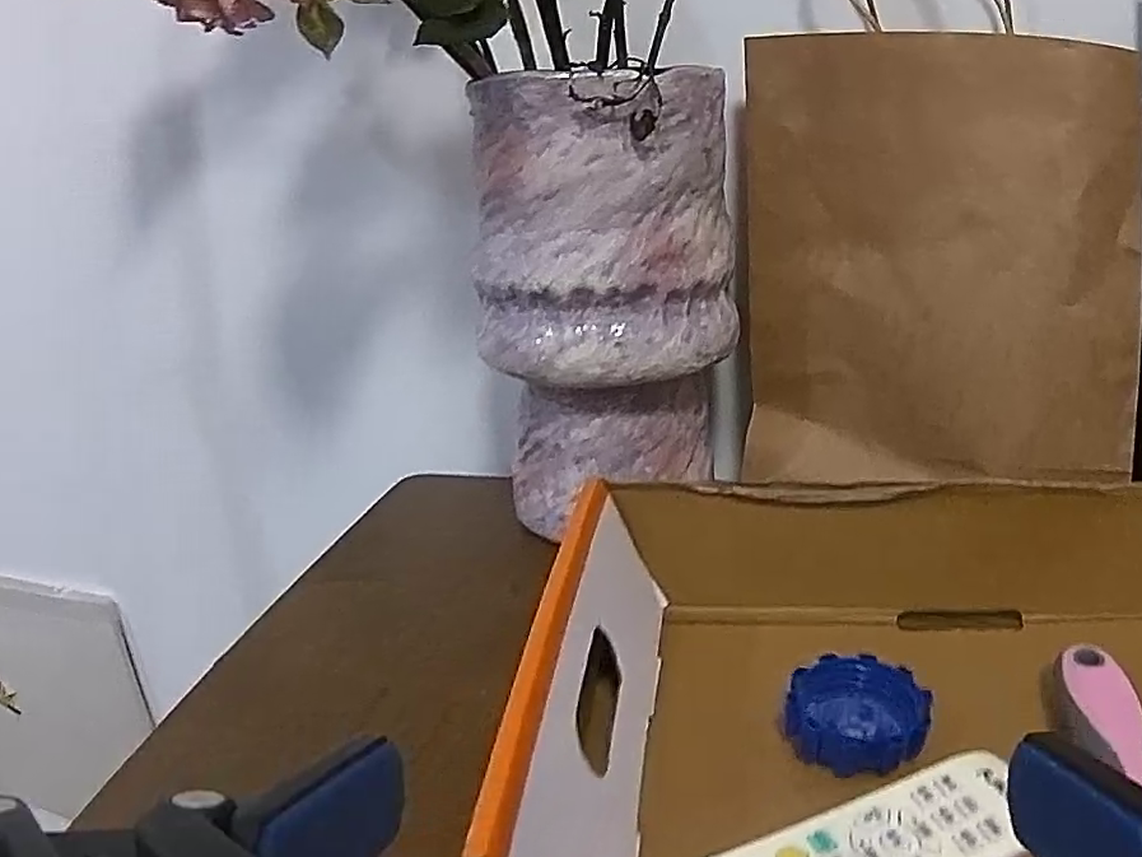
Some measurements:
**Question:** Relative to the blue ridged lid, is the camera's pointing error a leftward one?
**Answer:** yes

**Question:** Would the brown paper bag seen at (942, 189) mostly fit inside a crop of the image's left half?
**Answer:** no

